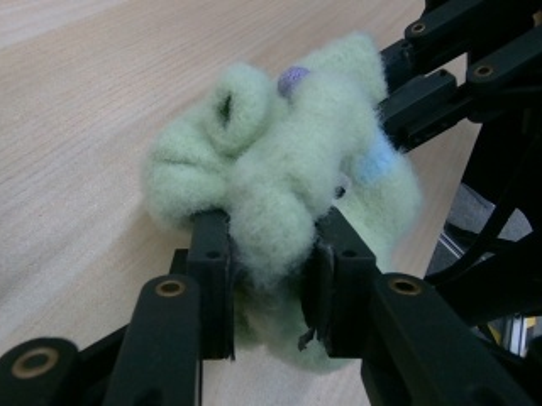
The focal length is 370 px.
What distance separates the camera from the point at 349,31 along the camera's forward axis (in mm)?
250

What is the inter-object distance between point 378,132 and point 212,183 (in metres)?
0.044

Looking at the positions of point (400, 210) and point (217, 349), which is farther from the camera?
point (400, 210)

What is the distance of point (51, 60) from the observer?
130 mm

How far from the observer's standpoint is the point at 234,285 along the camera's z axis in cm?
8.7

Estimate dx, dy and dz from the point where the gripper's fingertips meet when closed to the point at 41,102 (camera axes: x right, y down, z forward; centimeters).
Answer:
(-8.0, -4.2, 0.8)

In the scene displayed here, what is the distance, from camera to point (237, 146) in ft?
0.291

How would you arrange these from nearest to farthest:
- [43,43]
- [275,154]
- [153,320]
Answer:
[153,320] < [275,154] < [43,43]

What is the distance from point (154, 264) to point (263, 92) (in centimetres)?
6.8

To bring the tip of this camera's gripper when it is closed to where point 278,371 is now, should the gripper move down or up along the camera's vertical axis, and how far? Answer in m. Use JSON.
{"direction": "down", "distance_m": 0.051}

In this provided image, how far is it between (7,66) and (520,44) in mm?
173

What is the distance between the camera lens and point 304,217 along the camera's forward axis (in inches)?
3.28

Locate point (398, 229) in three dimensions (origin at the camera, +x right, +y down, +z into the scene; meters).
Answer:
(0.033, 0.007, 0.100)

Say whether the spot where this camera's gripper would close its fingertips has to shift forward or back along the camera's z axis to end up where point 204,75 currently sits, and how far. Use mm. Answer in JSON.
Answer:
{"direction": "forward", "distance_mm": 53}

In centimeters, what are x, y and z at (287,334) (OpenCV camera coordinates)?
(0.4, 3.2, 9.2)

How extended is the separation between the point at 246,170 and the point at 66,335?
0.070 m

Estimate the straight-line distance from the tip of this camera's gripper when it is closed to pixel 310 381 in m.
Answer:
0.061

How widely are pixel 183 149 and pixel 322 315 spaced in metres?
0.051

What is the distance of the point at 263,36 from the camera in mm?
201

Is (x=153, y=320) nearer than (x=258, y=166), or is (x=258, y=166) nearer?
(x=153, y=320)

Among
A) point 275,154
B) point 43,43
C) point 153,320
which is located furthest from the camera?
point 43,43

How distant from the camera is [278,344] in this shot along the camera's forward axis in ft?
0.307

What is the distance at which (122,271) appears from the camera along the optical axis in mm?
113

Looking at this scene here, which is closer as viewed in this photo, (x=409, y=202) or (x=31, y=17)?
(x=409, y=202)

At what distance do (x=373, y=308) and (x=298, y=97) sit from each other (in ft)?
0.164

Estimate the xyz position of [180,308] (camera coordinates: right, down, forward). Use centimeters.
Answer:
(-1.6, 1.8, 6.2)

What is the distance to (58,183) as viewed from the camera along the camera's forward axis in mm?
113
